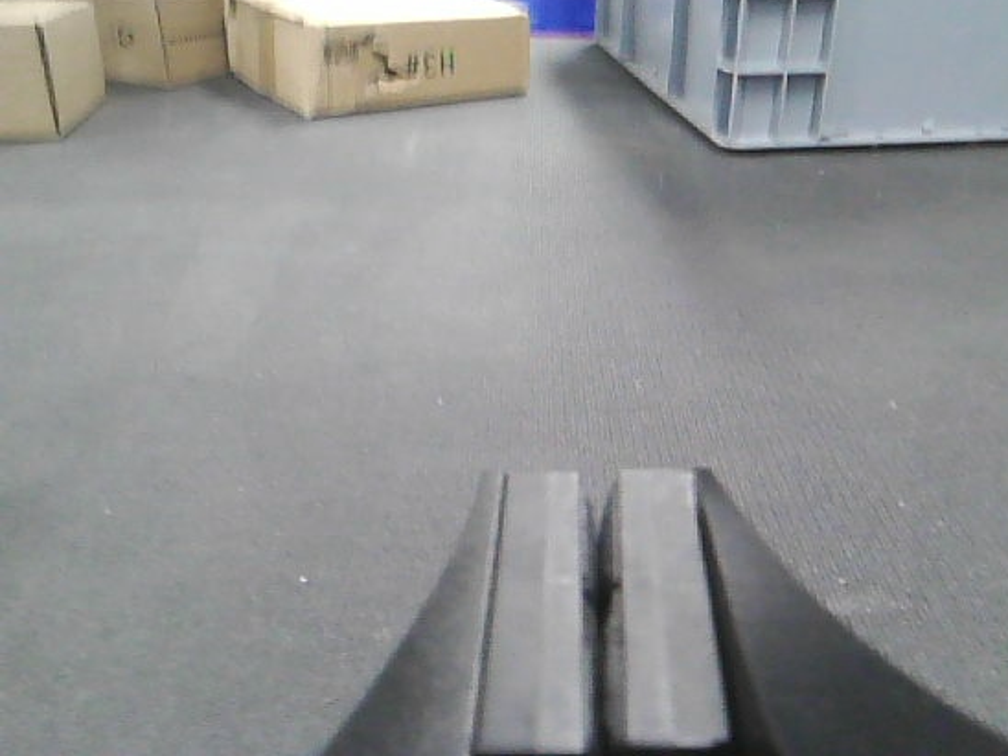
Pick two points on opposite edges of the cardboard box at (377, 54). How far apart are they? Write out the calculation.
True size: about 32.1 cm
Opposite edges: (230, 54), (528, 54)
Apparent size = 528 - 230 = 298 px
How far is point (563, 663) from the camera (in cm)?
7.9
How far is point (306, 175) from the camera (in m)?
0.711
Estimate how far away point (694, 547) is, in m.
0.097
